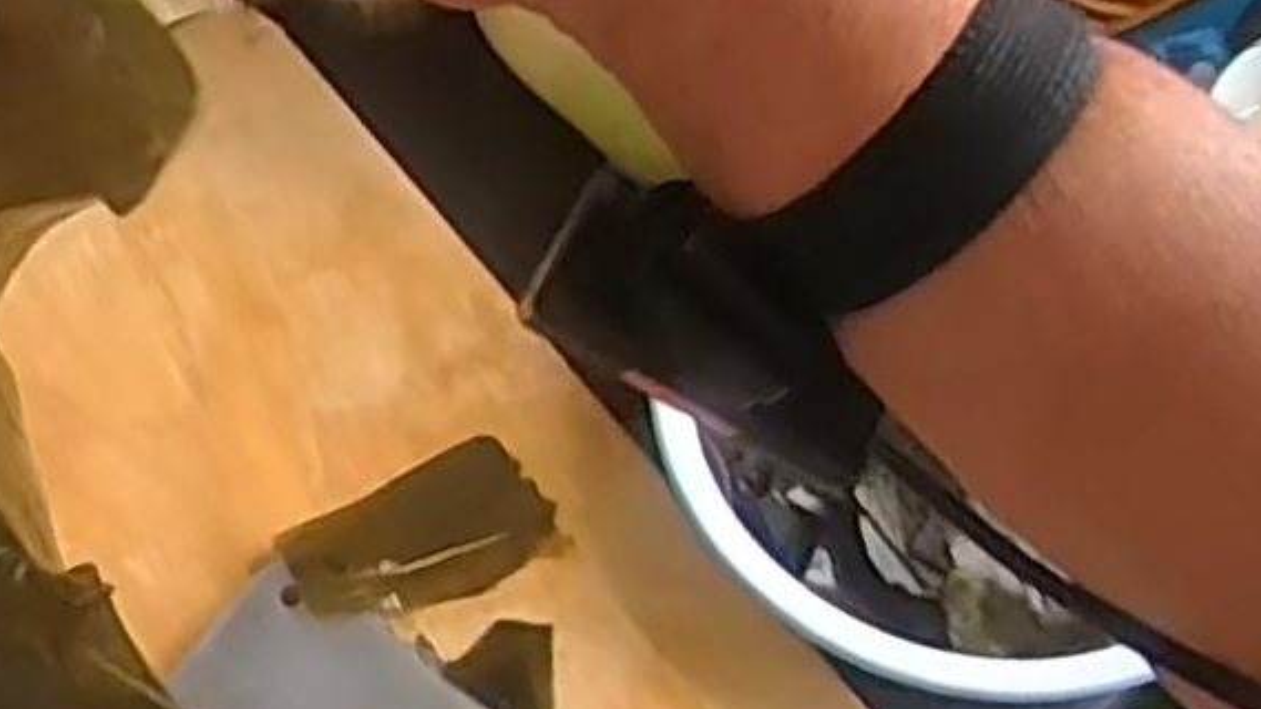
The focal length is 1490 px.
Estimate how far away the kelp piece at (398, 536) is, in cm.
56.6
